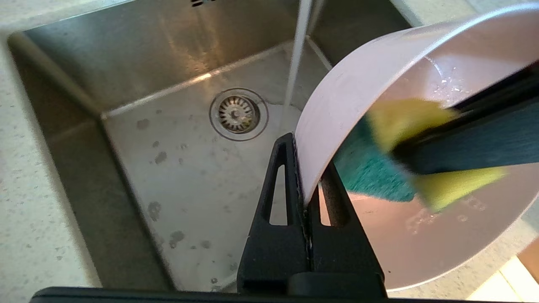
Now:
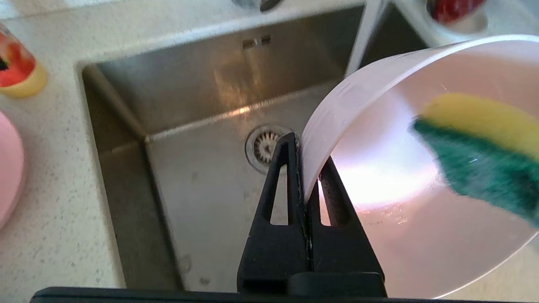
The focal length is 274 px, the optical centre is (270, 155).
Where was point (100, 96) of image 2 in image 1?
[36, 69]
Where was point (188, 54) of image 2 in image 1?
[132, 16]
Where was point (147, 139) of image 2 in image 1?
[104, 116]
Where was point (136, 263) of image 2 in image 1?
[103, 239]
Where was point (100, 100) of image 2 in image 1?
[37, 73]
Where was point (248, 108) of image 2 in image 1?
[209, 74]
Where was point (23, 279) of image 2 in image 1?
out of view
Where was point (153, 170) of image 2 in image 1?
[115, 147]
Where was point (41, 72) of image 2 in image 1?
out of view
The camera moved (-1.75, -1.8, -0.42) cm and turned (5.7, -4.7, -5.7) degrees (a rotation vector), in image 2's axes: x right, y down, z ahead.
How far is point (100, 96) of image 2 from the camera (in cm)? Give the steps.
Same point in image 1: (36, 69)
Lens distortion: small
With the camera's turn undone = (36, 69) rotated by (-5.7, 4.7, 5.7) degrees = (85, 83)
Disparity in x = 85 - 100 = -15 px
Pixels from centre = 85 - 270 = -185 px
Depth = (focal length * move right - pixels from centre * move ahead) / disparity = (274 * (-1.75) - (-185) * (-0.42)) / (-15) = (-479.5 - 77.7) / (-15) = -557.2 / (-15) = 37.1 cm
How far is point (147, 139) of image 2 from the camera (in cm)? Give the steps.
Same point in image 1: (104, 116)
Lens distortion: small
With the camera's turn undone = (104, 116) rotated by (-5.7, 4.7, 5.7) degrees = (138, 130)
Disparity in x = 138 - 147 = -9 px, too small to triangulate
Depth: about 53.4 cm
